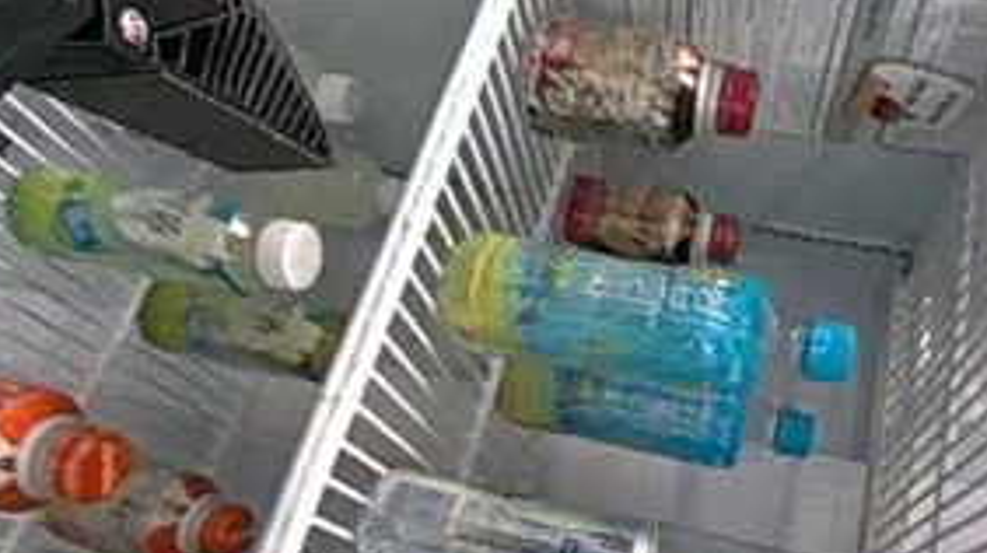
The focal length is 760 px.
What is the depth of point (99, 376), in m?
0.54
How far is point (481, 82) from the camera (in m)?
0.38
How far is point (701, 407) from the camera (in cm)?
47.3
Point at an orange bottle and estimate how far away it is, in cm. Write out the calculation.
Pixel: (43, 456)
Endpoints: (50, 390), (50, 498)
Size in the image = 498 - 390 = 108 px
Physical size ≈ 5.7 cm
Distance from the camera = focal length · physical size / size in the image = 760 · 5.7 / 108 = 40.1 cm
